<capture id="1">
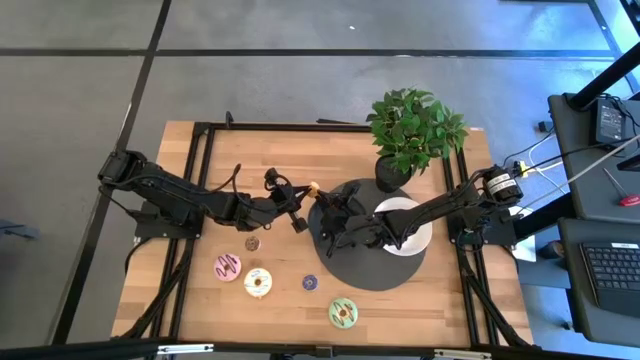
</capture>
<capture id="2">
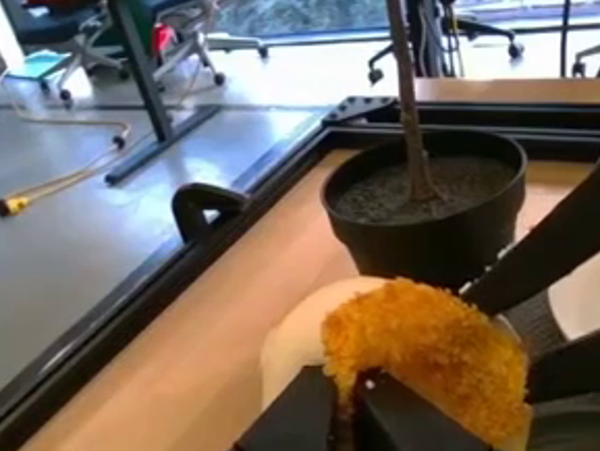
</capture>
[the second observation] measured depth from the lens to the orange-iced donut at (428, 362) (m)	0.11
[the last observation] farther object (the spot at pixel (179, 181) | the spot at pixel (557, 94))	spot at pixel (179, 181)
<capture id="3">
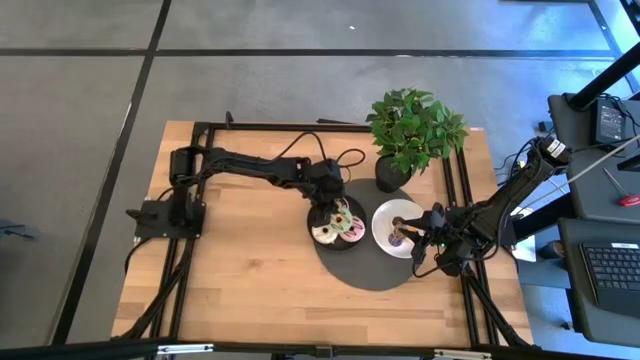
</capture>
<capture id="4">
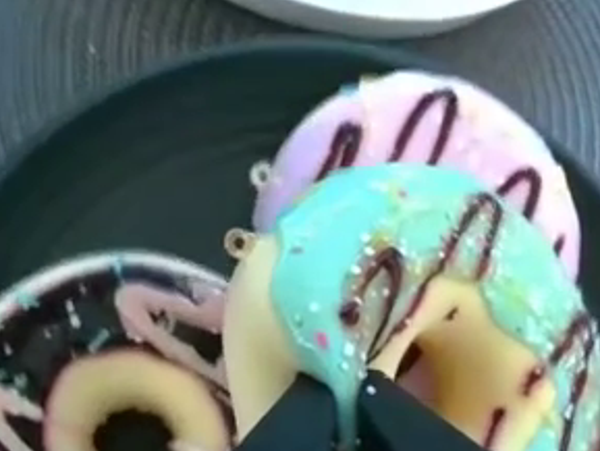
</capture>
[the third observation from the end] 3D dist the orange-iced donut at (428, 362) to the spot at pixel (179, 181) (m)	2.85
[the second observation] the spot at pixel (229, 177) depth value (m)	2.82
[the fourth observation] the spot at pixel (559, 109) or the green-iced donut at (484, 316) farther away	spot at pixel (559, 109)
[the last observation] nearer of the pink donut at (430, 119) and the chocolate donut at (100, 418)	chocolate donut
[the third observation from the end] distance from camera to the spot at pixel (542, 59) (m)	2.85
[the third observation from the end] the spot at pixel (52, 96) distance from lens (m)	4.48
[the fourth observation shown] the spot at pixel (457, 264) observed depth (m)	0.11
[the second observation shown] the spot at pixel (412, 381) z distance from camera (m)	0.11
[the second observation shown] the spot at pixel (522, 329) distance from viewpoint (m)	0.41
